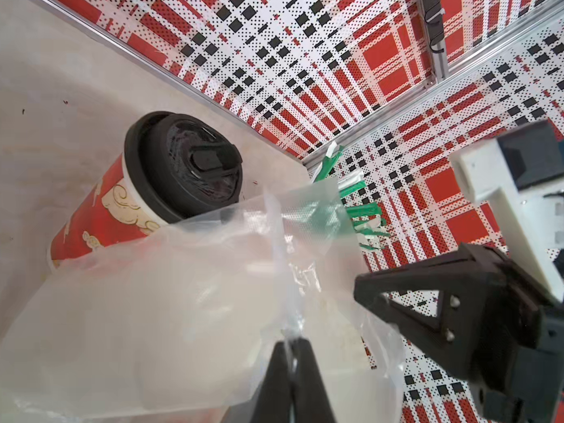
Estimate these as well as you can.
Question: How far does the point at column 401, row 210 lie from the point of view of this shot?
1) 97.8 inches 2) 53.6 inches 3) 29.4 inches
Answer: 3)

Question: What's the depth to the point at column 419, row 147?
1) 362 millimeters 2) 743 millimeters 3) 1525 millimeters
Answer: 2)

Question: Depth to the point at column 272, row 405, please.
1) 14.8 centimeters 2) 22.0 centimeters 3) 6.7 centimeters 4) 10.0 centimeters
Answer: 3)

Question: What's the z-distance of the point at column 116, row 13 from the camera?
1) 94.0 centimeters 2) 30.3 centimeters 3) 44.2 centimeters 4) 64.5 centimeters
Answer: 3)

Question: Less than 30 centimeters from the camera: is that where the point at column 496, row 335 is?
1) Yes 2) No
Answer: 1)

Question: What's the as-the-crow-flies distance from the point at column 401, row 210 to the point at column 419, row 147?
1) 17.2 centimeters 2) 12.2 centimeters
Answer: 1)

